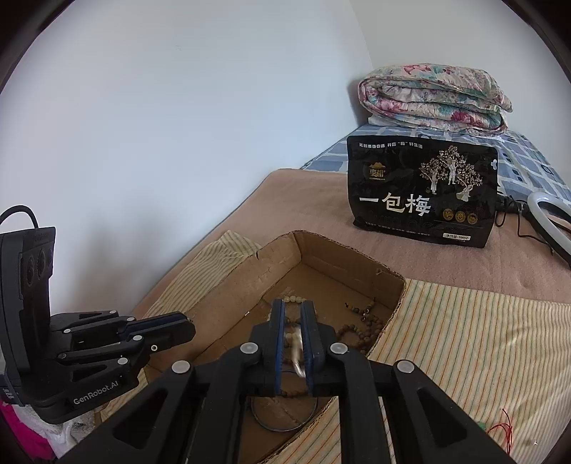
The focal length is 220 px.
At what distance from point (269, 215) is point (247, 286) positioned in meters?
0.220

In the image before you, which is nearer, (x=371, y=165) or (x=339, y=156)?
(x=371, y=165)

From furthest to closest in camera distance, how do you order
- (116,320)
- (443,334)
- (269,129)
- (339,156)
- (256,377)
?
(339,156) > (269,129) > (443,334) > (116,320) > (256,377)

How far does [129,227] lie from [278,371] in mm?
416

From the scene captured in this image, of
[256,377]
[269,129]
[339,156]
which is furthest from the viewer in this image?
[339,156]

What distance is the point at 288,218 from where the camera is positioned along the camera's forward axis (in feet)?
1.420

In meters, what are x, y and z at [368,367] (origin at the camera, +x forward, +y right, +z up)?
(0.067, 0.029, -0.043)

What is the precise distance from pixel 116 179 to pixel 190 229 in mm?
202

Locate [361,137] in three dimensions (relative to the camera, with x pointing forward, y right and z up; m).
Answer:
(0.283, 0.110, 0.164)

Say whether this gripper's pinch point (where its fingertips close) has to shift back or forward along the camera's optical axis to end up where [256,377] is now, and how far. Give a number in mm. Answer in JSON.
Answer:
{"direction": "back", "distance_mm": 61}

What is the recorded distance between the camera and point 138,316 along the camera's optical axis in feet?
1.125

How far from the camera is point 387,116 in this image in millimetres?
809

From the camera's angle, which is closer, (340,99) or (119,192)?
(119,192)

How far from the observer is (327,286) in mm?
277

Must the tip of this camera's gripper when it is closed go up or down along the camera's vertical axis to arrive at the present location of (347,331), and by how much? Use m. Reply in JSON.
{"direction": "down", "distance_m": 0.055}

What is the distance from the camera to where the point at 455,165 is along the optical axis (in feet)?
0.715

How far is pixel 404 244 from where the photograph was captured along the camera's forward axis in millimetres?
302

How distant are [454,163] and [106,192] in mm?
560

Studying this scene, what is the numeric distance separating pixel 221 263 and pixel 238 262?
0.035 metres

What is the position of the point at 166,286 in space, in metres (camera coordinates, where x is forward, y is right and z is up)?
(0.382, -0.237, -0.075)

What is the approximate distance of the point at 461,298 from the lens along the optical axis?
20.2cm

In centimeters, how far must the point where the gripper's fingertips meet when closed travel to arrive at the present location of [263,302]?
16.4

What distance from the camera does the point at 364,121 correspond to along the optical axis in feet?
3.209

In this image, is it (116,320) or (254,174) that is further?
(254,174)

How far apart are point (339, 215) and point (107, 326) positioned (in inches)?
15.15

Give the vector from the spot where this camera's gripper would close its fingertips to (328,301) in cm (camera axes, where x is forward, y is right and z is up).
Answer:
(12.9, 4.9, -2.9)

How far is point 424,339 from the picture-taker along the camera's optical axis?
0.189 meters
